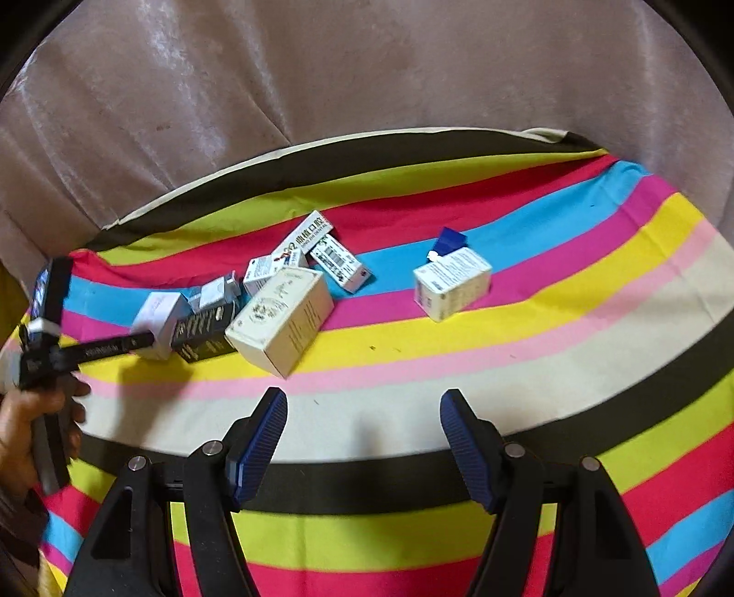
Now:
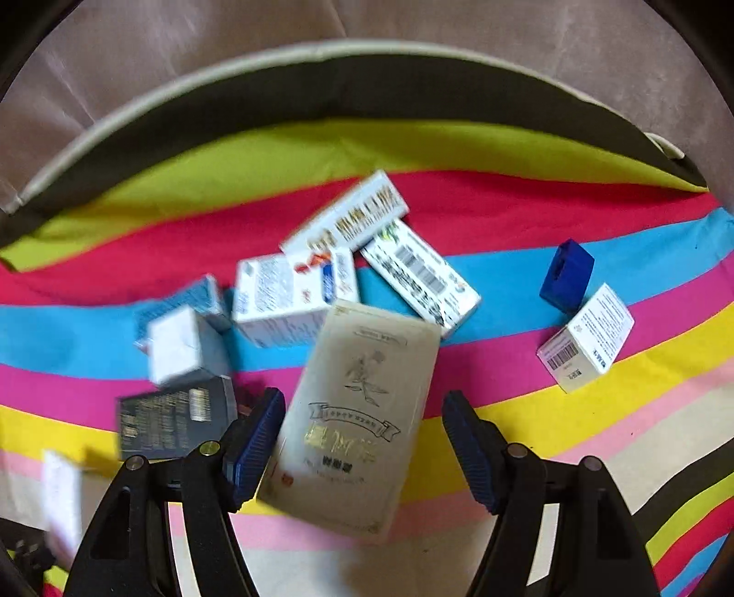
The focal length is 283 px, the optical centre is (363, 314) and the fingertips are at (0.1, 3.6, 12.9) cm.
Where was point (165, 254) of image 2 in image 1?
[213, 259]
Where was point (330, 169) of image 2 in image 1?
[293, 212]
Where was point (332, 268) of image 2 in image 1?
[290, 258]
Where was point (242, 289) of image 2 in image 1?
[249, 269]
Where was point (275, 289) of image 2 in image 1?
[263, 268]
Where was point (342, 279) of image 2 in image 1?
[292, 261]
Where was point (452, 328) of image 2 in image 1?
[349, 283]
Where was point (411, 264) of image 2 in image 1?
[331, 254]
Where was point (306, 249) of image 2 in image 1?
[281, 252]
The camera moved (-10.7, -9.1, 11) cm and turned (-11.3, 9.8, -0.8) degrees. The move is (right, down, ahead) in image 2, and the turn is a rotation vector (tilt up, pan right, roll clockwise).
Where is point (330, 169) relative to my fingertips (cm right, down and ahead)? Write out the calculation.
Match in image 1: (293, 212)
Lens distortion: too large to triangulate
Depth ≈ 13.5 cm
Right of the camera ≈ -1.7 cm
Down from the camera ≈ -7.7 cm
Offset = (right, down, depth) - fingertips = (-1.7, -7.7, 13.5) - (0.1, 3.6, 12.9) = (-1.8, -11.3, 0.6) cm
Between the fingers? no
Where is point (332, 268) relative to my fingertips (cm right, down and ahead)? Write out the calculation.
Match in image 1: (290, 258)
Lens distortion: too large to triangulate
Depth ≈ 14.3 cm
Right of the camera = (x - centre x) · depth / focal length = (332 - 363) · 14.3 / 283 = -1.6 cm
Down from the camera = (y - centre y) · depth / focal length = (268 - 314) · 14.3 / 283 = -2.3 cm
Offset = (right, down, depth) - fingertips = (-1.6, -2.3, 14.3) - (0.1, 3.6, 12.9) = (-1.7, -5.9, 1.4) cm
Between the fingers? no
